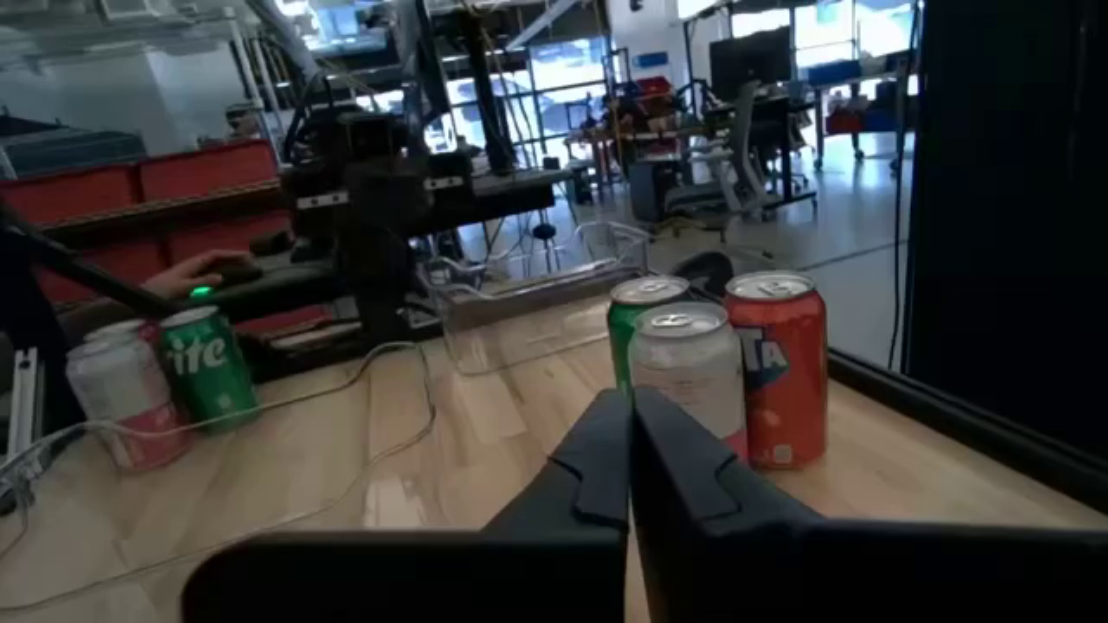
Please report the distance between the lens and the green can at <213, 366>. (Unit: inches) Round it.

The depth of the green can at <213, 366> is 22 in.

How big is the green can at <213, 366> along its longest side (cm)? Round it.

End to end, the green can at <213, 366> spans about 12 cm.

